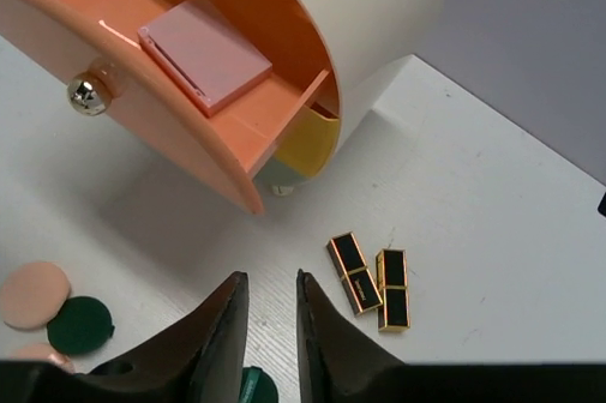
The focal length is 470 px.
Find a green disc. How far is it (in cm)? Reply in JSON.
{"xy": [82, 326], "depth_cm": 39.5}
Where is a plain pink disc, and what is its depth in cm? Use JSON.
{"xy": [34, 293], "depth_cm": 39.7}
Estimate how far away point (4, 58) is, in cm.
48.8
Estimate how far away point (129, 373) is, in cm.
7.2
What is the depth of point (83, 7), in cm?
30.8
